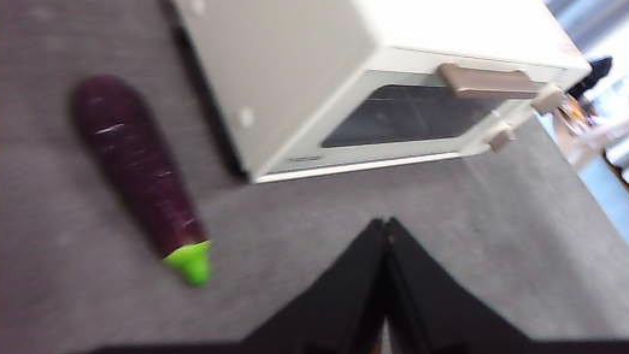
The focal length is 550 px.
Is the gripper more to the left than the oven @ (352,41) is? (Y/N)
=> N.
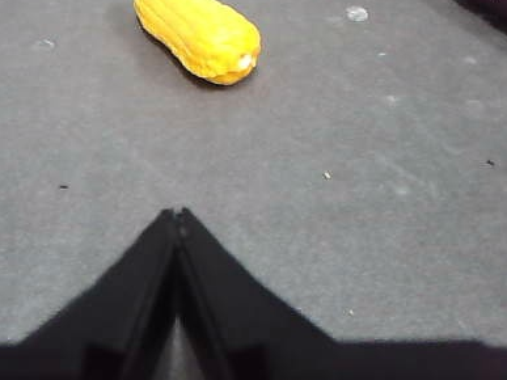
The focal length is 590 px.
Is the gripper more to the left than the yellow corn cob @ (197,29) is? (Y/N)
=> Y.
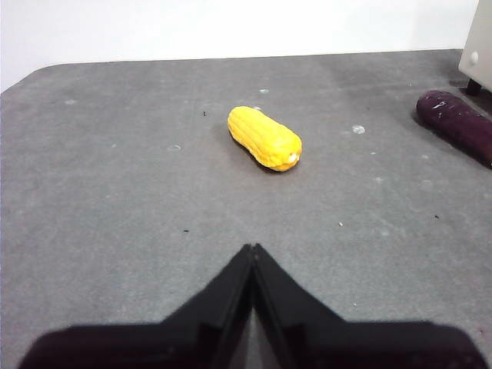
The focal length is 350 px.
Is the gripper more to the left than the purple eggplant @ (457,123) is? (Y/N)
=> Y.
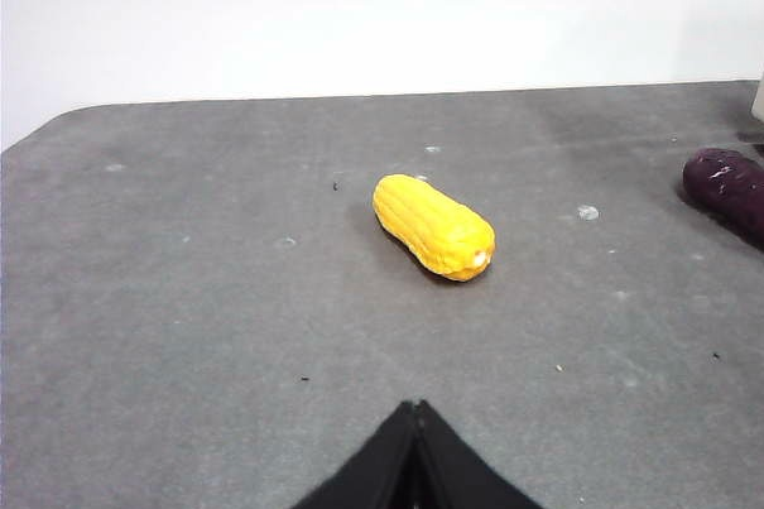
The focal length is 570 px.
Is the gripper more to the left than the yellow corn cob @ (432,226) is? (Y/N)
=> Y.
